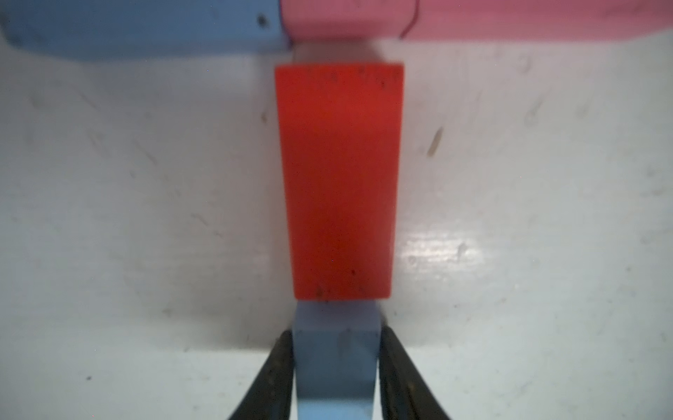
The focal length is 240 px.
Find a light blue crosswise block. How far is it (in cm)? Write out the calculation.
Position in the image: (342, 373)
Opposite edges: (295, 360), (376, 360)
Size in pixels = 376 − 295 = 81 px
Real size ≈ 2.7 cm
Distance from the camera = focal length × real size / size in pixels = 240 × 2.7 / 81 = 8.0 cm
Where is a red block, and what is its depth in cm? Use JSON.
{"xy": [326, 190], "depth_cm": 5.7}
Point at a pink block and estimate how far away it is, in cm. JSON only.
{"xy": [447, 19], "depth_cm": 5.1}
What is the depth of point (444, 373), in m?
0.097
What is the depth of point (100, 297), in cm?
8.3
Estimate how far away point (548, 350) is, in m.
0.092
